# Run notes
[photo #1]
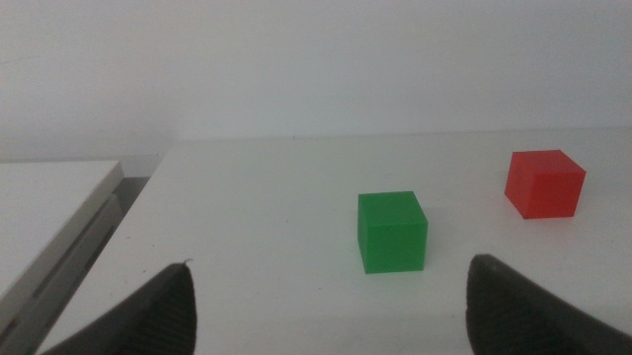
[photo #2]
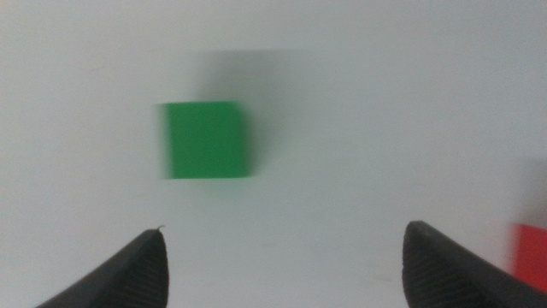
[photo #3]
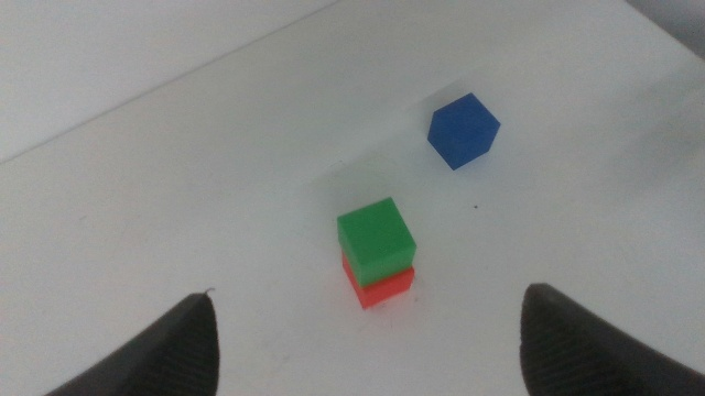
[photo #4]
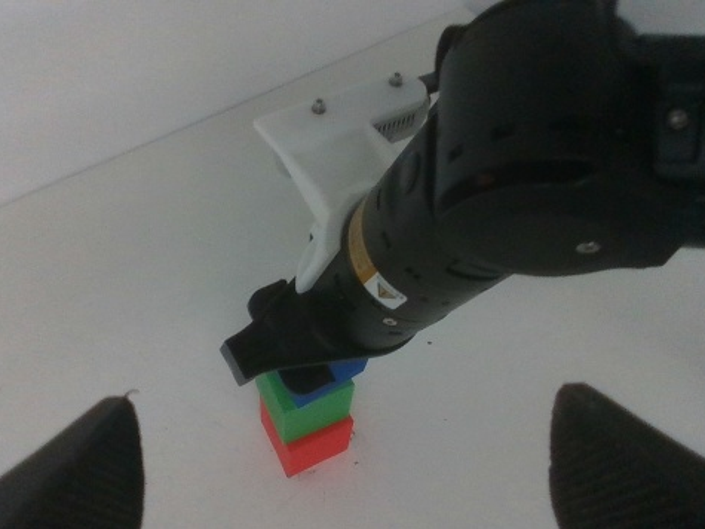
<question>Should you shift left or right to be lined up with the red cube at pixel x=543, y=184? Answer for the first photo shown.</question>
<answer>right</answer>
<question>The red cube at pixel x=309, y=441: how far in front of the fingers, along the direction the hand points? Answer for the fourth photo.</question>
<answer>approximately 277 millimetres</answer>
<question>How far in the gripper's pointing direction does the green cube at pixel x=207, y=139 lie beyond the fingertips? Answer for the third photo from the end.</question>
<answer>approximately 128 millimetres</answer>
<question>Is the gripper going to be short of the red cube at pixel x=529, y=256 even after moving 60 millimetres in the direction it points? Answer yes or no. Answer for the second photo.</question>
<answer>yes</answer>
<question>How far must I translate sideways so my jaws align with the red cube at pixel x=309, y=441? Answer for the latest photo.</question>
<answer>14 millimetres left</answer>
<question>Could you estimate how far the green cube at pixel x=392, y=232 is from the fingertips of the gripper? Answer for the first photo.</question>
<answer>approximately 246 millimetres</answer>
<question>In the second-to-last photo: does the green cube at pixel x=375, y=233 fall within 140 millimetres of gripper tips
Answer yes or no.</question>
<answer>no</answer>
